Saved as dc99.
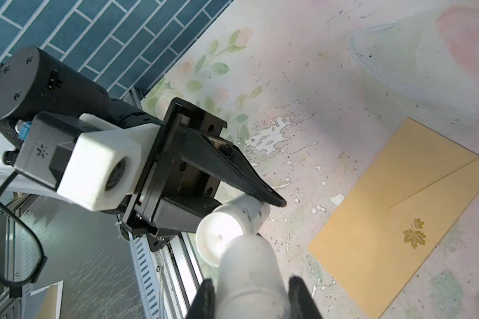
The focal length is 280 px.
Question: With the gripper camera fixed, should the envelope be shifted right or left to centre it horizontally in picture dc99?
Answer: left

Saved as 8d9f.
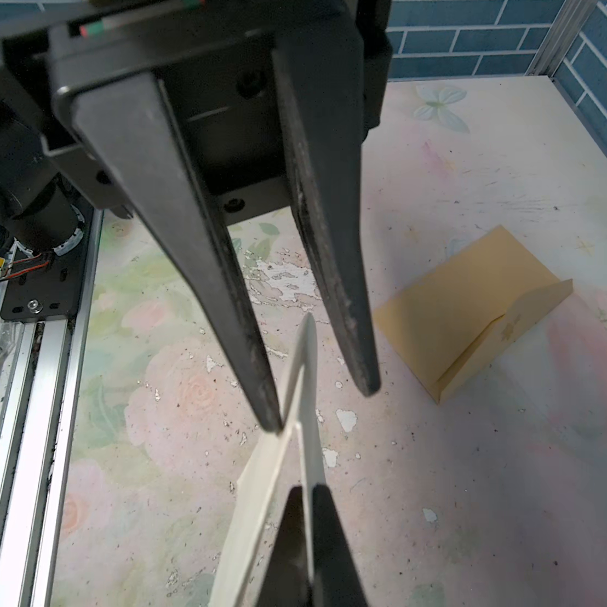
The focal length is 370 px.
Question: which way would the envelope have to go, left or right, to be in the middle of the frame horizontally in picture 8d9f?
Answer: left

